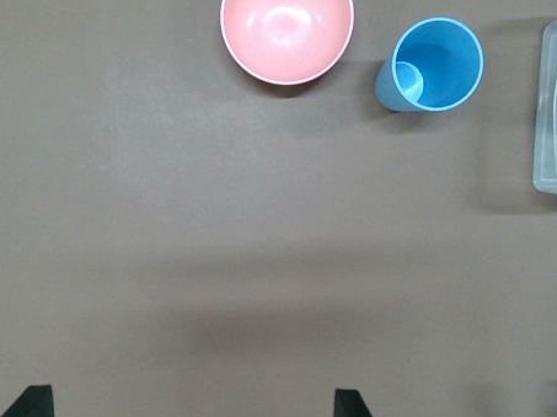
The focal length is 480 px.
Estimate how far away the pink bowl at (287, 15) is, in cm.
49.4
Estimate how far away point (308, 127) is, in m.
0.544
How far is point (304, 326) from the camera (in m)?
0.568
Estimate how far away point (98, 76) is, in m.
0.543
